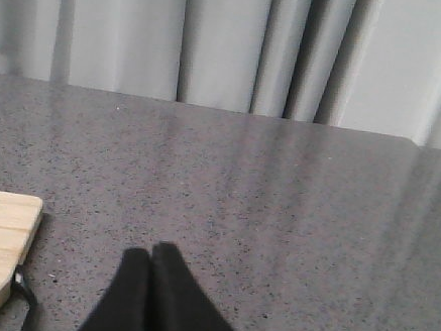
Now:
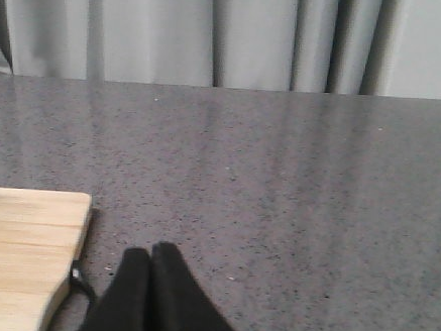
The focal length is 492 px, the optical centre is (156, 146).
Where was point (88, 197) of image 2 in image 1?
[39, 200]
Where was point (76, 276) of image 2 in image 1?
[18, 280]
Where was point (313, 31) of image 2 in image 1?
[275, 58]
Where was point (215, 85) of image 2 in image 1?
[178, 100]
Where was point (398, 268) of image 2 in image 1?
[334, 294]
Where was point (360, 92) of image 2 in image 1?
[315, 120]
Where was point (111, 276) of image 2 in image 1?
[56, 282]
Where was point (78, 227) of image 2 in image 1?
[26, 231]
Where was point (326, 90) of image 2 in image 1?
[283, 115]
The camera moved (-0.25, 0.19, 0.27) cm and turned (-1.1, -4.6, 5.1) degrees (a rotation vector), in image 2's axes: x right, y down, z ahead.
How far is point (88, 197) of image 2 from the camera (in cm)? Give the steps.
In image 1: (39, 200)
Lens distortion: small
With the camera's turn undone = (39, 200) rotated by (1.1, 4.6, -5.1) degrees = (85, 198)
Disparity in x = 85 - 88 = -3 px, too small to triangulate
Depth by eye ≈ 40.5 cm
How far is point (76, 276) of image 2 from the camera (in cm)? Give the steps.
In image 1: (18, 280)
Lens distortion: small
With the camera's turn undone = (18, 280) rotated by (1.1, 4.6, -5.1) degrees = (72, 277)
Disparity in x = 72 - 76 = -4 px, too small to triangulate
Depth by eye ≈ 32.8 cm
